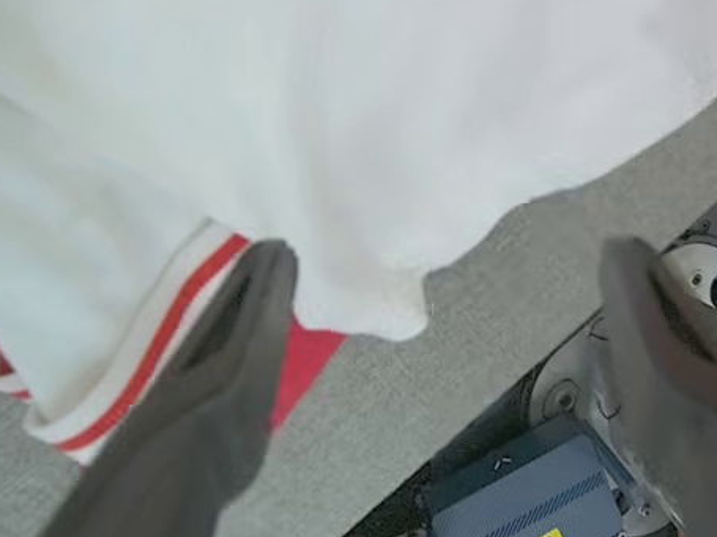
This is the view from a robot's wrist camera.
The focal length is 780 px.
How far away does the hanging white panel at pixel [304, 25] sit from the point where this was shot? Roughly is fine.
~13 centimeters
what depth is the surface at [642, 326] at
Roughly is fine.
~9 centimeters
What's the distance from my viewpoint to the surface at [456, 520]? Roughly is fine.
~44 centimeters
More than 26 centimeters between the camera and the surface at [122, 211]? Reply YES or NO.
NO
